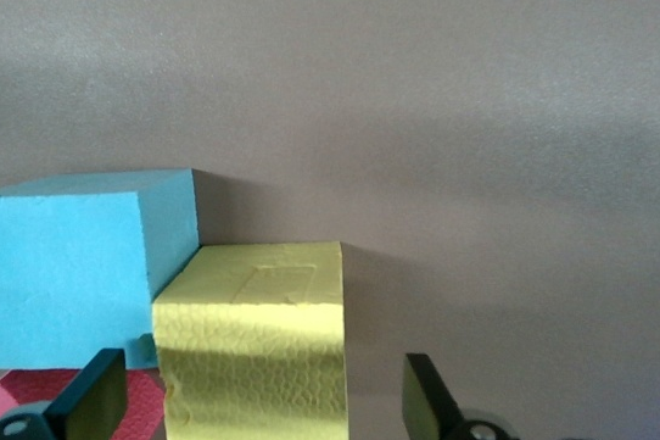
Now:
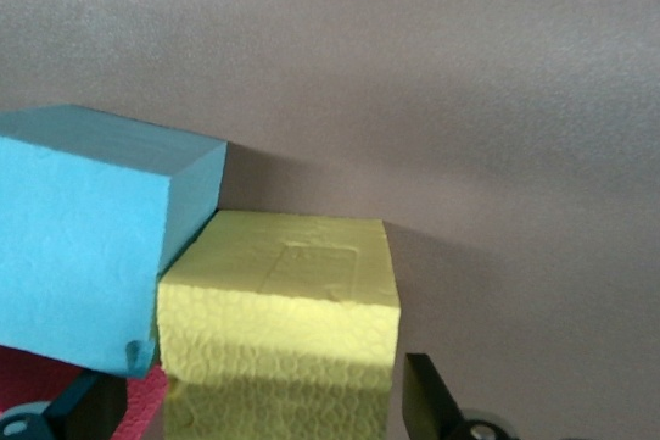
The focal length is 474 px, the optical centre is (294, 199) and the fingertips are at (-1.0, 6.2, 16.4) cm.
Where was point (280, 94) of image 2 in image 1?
[250, 146]
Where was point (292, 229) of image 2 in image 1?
[263, 255]
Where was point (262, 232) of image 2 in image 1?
[237, 259]
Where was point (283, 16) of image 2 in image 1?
[249, 84]
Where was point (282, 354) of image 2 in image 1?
[255, 353]
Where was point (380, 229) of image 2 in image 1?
[337, 249]
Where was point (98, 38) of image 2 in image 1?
[98, 106]
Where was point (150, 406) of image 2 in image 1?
[152, 423]
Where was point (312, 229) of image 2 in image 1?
[279, 254]
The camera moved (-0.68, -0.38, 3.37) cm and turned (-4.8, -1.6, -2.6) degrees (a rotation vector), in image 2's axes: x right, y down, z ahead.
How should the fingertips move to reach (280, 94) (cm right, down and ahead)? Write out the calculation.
Same point in image 1: (250, 146)
Lens distortion: small
With the camera's turn undone = (250, 146) rotated by (4.8, 1.6, 2.6) degrees = (266, 104)
Shift in x = 266 − 280 = -14 px
Pixels from centre = 266 − 294 = -28 px
Depth = (focal length × move right − pixels from centre × move ahead) ÷ shift = (474 × (-0.68) − (-28) × 3.37) ÷ (-14) = (-322.32 − (-94.36)) ÷ (-14) = -227.96 ÷ (-14) = 16.3 cm
Right of the camera = (x − centre x) × depth ÷ focal length = (280 − 294) × 16.3 ÷ 474 = -0.5 cm
Down from the camera = (y − centre y) × depth ÷ focal length = (94 − 199) × 16.3 ÷ 474 = -3.6 cm
Offset = (right, down, depth) − fingertips = (-0.5, -3.6, 16.3) − (-1.0, 6.2, 16.4) = (0.5, -9.8, -0.1) cm
Between the fingers? no
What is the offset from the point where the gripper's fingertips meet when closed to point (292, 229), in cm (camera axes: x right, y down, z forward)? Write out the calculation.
Same point in image 1: (263, 255)
Lens distortion: small
With the camera's turn undone = (263, 255) rotated by (4.8, 1.6, 2.6) degrees = (275, 214)
Shift in x = 275 − 292 = -17 px
Pixels from centre = 275 − 294 = -19 px
Depth = (focal length × move right − pixels from centre × move ahead) ÷ shift = (474 × (-0.68) − (-19) × 3.37) ÷ (-17) = (-322.32 − (-64.03)) ÷ (-17) = -258.29 ÷ (-17) = 15.2 cm
Right of the camera = (x − centre x) × depth ÷ focal length = (292 − 294) × 15.2 ÷ 474 = -0.1 cm
Down from the camera = (y − centre y) × depth ÷ focal length = (229 − 199) × 15.2 ÷ 474 = 1.0 cm
Offset = (right, down, depth) − fingertips = (-0.1, 1.0, 15.2) − (-1.0, 6.2, 16.4) = (0.9, -5.2, -1.2) cm
Between the fingers? no
